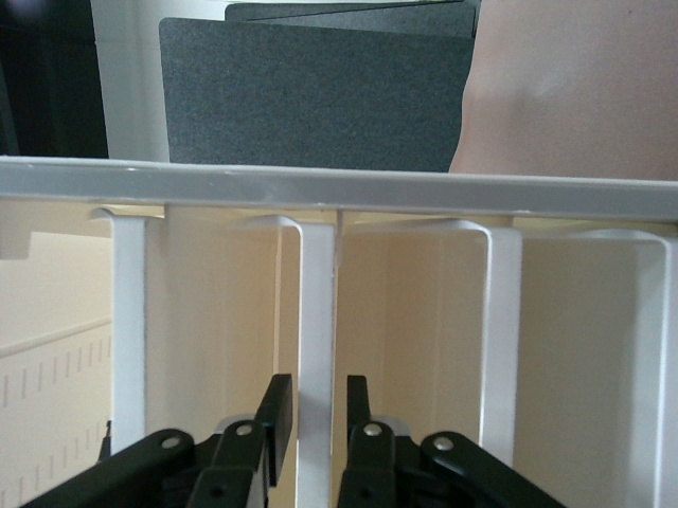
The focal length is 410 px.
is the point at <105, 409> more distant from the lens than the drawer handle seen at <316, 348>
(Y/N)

Y

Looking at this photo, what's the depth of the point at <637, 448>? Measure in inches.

6.7 inches

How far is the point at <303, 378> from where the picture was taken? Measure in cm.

14.4 centimetres

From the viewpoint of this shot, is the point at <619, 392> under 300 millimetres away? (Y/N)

Y

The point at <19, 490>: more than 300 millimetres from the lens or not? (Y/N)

N

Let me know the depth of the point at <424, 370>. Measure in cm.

22.2 centimetres

